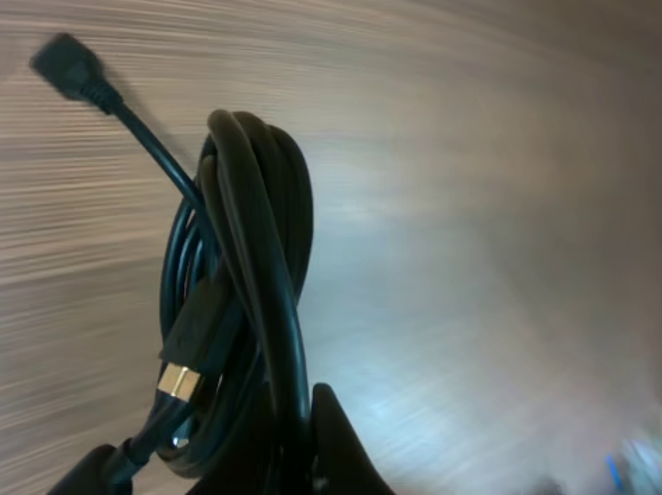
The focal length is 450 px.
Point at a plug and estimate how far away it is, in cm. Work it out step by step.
Position in the image: (66, 63)
Endpoints: (64, 95), (96, 57)
Span in pixels = √((96 − 64)² + (95 − 57)²) = 50 px
True span ≈ 2.3 cm
Distance = focal length × true span / span in pixels = 450 × 2.3 / 50 = 20.7 cm
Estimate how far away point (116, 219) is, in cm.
21.5
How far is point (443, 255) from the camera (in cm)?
35.4
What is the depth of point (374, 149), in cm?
30.2
